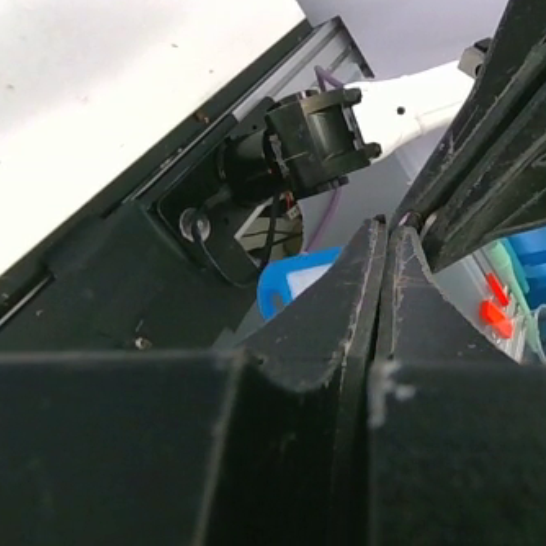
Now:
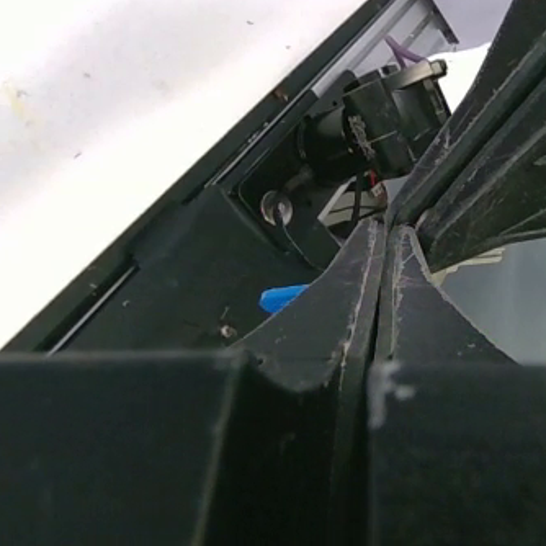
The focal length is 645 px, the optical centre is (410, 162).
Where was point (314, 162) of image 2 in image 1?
[233, 182]
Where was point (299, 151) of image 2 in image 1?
[219, 170]
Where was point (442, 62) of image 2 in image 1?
[357, 90]
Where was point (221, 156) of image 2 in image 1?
[141, 172]
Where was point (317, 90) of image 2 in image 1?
[238, 114]
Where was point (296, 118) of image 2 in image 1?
[217, 139]
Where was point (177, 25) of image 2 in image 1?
[102, 43]
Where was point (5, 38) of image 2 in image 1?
out of view
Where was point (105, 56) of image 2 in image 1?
[29, 69]
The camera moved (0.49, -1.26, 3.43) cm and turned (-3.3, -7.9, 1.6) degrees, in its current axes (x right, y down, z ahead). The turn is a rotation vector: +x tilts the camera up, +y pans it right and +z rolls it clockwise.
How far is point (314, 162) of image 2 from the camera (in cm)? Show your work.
In image 1: (233, 182)
Lens distortion: small
Without the rotation = (233, 182) rotated by (3.3, 7.9, -1.6) degrees = (326, 148)
Disparity in y = 148 - 162 = -14 px
Pixels from centre = 148 - 162 = -14 px
Depth = (focal length * move down - pixels from centre * move ahead) / disparity = (645 * (-1.26) - (-14) * 3.43) / (-14) = (-812.7 - (-48.02)) / (-14) = -764.68 / (-14) = 54.6 cm
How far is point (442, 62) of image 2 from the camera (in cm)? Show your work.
In image 1: (357, 90)
Lens distortion: small
Without the rotation = (357, 90) rotated by (3.3, 7.9, -1.6) degrees = (444, 53)
Disparity in y = 53 - 62 = -9 px, too small to triangulate
Depth ≈ 46.8 cm
